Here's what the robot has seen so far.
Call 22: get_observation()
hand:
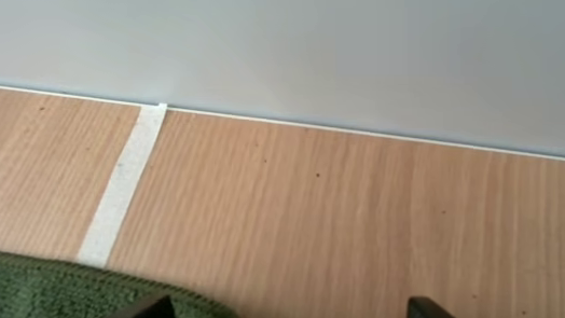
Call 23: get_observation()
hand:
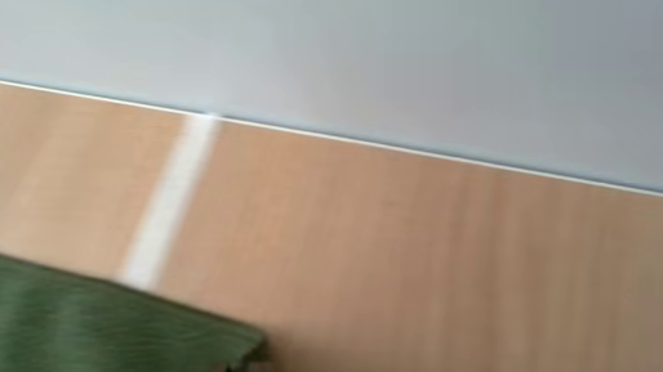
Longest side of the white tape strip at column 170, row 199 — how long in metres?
~0.065 m
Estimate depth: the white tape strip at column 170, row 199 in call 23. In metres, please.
~0.170 m
